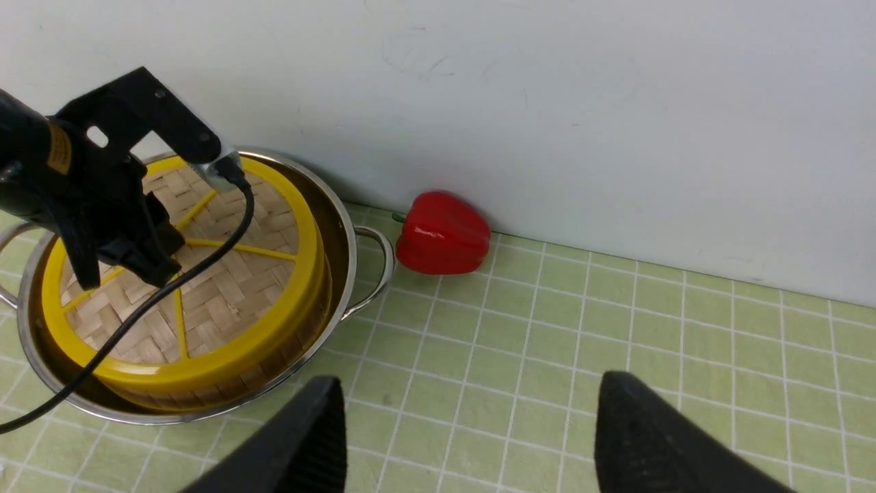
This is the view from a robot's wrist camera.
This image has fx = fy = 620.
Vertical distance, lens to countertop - 53.5 cm
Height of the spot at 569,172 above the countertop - 11.0 cm
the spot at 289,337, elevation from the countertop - 7.3 cm
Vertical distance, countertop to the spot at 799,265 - 4.2 cm
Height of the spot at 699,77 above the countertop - 23.7 cm
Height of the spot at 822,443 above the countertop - 0.0 cm
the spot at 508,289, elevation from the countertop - 0.0 cm
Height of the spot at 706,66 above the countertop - 24.7 cm
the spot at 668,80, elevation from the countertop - 22.9 cm
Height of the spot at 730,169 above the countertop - 15.1 cm
